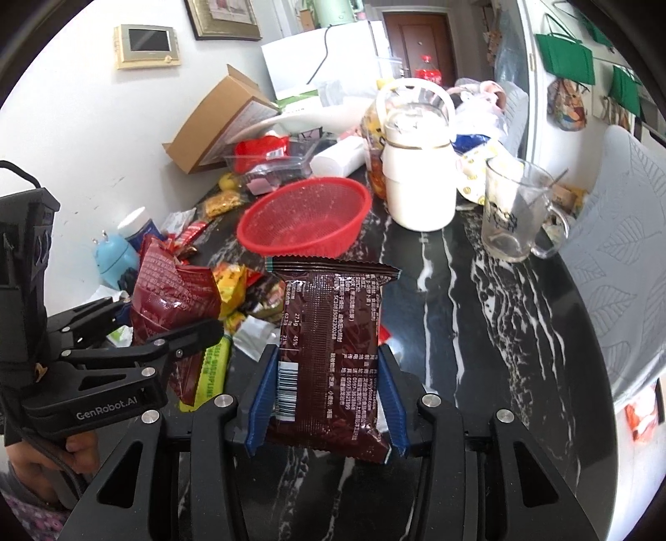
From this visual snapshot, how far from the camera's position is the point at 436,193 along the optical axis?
0.894ft

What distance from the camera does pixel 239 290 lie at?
26.8 centimetres

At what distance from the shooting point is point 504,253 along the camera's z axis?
0.824 feet

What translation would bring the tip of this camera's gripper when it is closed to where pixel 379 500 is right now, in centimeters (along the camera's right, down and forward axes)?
(3.6, 12.0, 0.4)

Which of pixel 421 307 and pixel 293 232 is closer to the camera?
pixel 421 307

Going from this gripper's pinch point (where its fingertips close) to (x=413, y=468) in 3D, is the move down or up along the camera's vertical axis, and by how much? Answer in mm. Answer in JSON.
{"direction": "down", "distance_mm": 99}

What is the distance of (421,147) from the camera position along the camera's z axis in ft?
0.786

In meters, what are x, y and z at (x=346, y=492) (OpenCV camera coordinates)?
(0.014, 0.154, 0.143)

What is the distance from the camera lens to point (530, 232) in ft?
0.692

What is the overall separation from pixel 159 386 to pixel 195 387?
0.180ft

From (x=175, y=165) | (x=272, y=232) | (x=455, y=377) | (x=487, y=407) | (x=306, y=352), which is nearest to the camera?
(x=306, y=352)

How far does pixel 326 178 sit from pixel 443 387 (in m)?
0.320

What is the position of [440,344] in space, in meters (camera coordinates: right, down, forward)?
(0.102, 0.055, 0.213)

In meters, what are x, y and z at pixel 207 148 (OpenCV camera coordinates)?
(-0.263, -0.298, 0.462)

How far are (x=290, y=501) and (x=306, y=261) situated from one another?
18.0cm

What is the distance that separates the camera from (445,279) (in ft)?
0.861

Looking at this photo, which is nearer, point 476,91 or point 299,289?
point 299,289

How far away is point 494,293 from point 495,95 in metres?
0.474

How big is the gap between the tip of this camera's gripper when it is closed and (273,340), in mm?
99

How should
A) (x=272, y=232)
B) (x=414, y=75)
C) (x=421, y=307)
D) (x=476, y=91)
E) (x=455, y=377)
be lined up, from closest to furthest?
(x=455, y=377), (x=421, y=307), (x=272, y=232), (x=476, y=91), (x=414, y=75)

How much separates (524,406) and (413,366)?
110 millimetres

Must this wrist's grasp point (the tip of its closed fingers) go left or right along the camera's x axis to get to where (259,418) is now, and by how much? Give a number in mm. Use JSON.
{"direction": "left", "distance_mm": 24}

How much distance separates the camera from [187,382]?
135 mm

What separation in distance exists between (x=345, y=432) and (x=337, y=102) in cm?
76.3

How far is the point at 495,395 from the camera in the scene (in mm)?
165

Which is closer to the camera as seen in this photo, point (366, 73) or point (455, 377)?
point (455, 377)

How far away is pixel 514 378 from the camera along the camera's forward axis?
16.8 centimetres
